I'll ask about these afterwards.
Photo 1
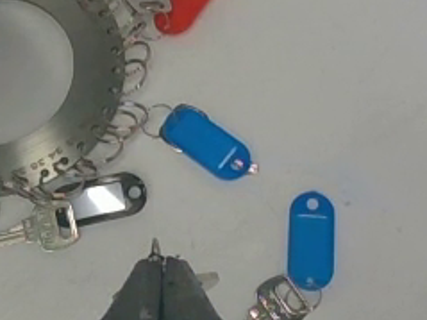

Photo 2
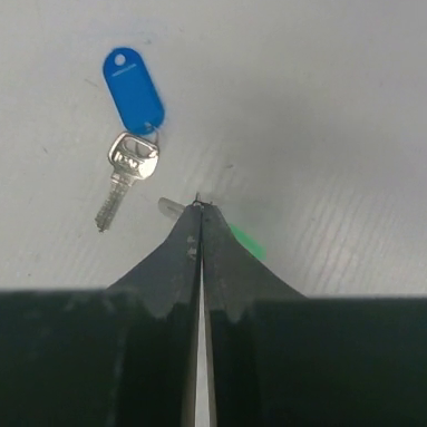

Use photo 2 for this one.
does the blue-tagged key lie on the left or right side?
left
